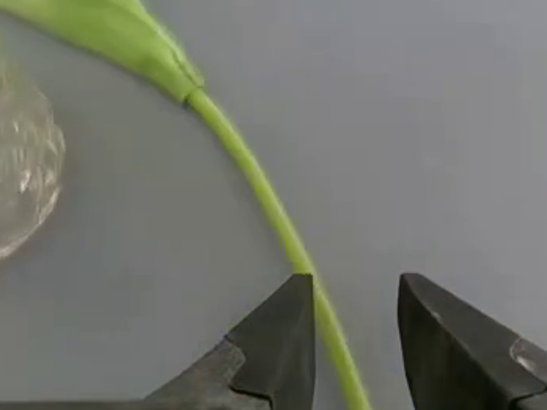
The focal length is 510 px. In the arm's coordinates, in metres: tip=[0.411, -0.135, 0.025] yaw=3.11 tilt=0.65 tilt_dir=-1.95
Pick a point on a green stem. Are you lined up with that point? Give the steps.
Green stem: at (330, 329)
Going straight down, the gripper lands at: (327, 306)
Offset right in the image: about 0.000 m
Offset up in the image: about -0.006 m
Image right, in the arm's axes = (cos(yaw), sin(yaw)) = (cos(3.11), sin(3.11)) = (-1.000, 0.032)
Image up, in the arm's axes = (-sin(yaw), cos(yaw)) = (-0.032, -1.000)
Move = offset right * image right + offset up * image up = 0.000 * (-1.000, 0.032) + (-0.006) * (-0.032, -1.000) = (0.000, 0.006) m
New position = tip + move = (0.411, -0.135) + (0.000, 0.006) = (0.411, -0.129) m
Distance to move = sqrt(0.000^2 + 0.006^2) = 0.006 m
Lined up (within 0.02 m)? 0.006 < 0.02, so yes
